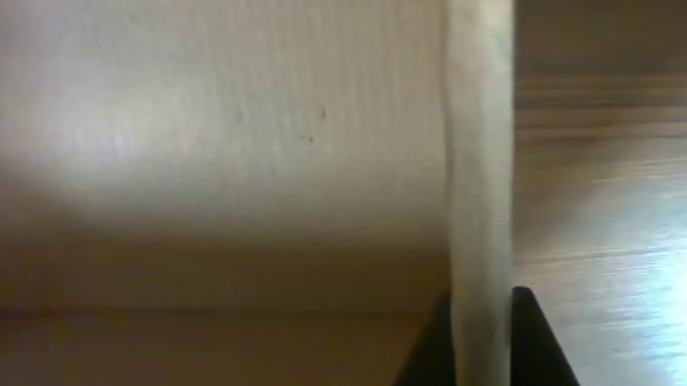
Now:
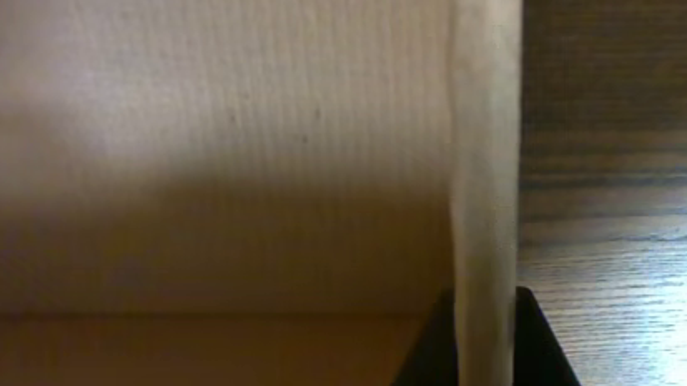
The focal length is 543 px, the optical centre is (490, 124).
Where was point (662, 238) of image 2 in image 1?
[653, 136]
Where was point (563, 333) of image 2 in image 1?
[601, 194]
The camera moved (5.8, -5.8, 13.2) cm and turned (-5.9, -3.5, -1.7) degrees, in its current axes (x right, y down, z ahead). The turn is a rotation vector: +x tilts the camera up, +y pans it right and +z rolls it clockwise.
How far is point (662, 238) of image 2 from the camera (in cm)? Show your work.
Match in image 1: (653, 136)
Lens distortion: small
With the camera's turn undone = (653, 136) rotated by (5.9, 3.5, 1.7) degrees = (691, 85)
Parallax in y = 85 - 238 = -153 px
Pixels from centre = 85 - 124 = -39 px
Depth = (focal length * move down - pixels from centre * move ahead) / parallax = (543 * (-5.8) - (-39) * 13.2) / (-153) = (-3149.4 - (-514.8)) / (-153) = -2634.6 / (-153) = 17.2 cm
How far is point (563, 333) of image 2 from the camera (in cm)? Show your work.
Match in image 1: (601, 194)
Lens distortion: small
With the camera's turn undone = (601, 194) rotated by (5.9, 3.5, 1.7) degrees = (634, 142)
Parallax in y = 142 - 333 = -191 px
Pixels from centre = 142 - 124 = 18 px
Depth = (focal length * move down - pixels from centre * move ahead) / parallax = (543 * (-5.8) - 18 * 13.2) / (-191) = (-3149.4 - 237.6) / (-191) = -3387 / (-191) = 17.7 cm
